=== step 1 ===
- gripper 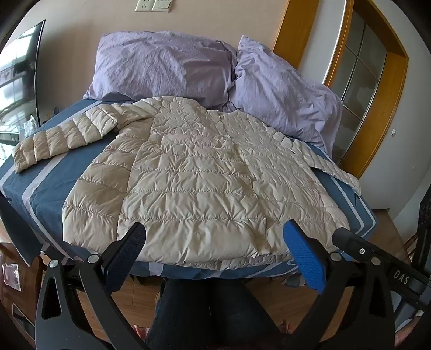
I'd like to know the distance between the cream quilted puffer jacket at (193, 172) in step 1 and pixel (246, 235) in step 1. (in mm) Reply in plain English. Roughly 132 mm in a straight line.
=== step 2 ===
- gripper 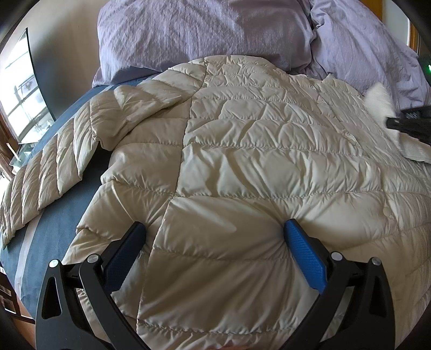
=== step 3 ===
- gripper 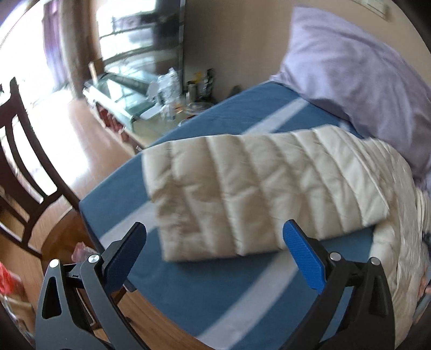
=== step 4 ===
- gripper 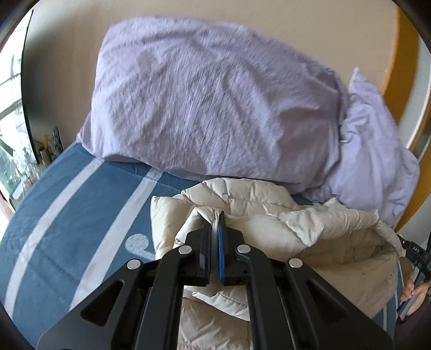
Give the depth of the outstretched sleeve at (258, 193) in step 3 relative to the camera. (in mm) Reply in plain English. The camera is 154 mm from the outstretched sleeve at (258, 193) in step 3.
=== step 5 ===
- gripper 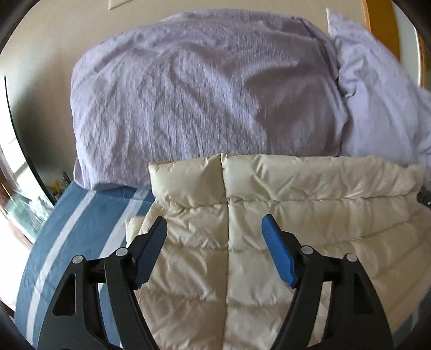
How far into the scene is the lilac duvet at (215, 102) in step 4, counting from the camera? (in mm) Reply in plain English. Looks like 247 mm.
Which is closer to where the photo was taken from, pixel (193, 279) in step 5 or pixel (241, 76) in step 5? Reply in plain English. Closer: pixel (193, 279) in step 5
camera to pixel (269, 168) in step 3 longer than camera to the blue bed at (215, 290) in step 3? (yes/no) Yes.
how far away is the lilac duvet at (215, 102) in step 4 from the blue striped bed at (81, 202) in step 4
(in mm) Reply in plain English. It comes to 282 mm.
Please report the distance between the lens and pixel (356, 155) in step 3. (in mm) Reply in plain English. Maybe 180 mm.
